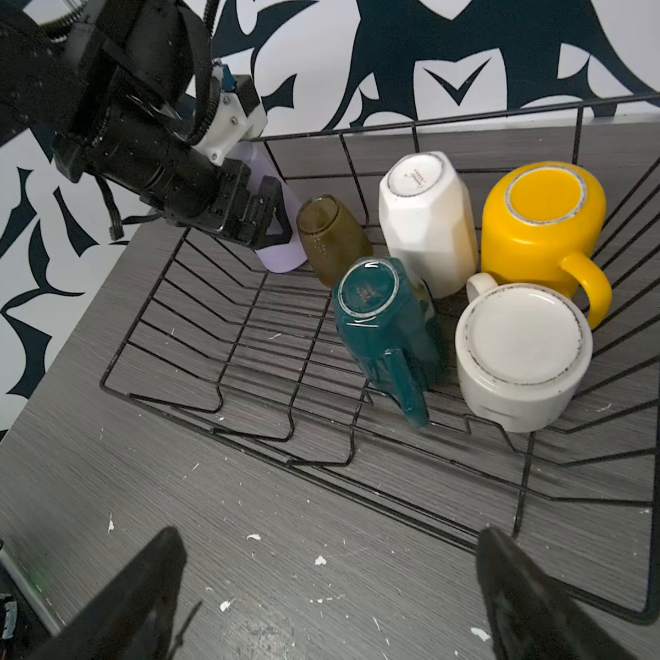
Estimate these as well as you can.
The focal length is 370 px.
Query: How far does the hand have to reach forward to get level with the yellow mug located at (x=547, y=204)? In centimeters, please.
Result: 20.7cm
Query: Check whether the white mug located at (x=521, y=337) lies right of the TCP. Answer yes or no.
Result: Yes
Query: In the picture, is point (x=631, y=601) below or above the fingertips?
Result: Below
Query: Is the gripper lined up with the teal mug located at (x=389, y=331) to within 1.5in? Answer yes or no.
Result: No
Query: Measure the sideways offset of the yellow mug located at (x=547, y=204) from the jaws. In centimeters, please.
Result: 15.6cm to the right
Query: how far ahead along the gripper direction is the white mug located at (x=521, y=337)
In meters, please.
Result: 0.155m
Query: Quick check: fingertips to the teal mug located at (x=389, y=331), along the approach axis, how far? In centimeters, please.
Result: 17.3cm
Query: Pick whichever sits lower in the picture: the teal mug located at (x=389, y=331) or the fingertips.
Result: The fingertips
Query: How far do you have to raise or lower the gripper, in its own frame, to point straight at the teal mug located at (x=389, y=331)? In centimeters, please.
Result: 3.0cm down
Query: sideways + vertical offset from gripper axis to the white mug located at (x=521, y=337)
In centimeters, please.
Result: 13.0cm to the right, 2.6cm down
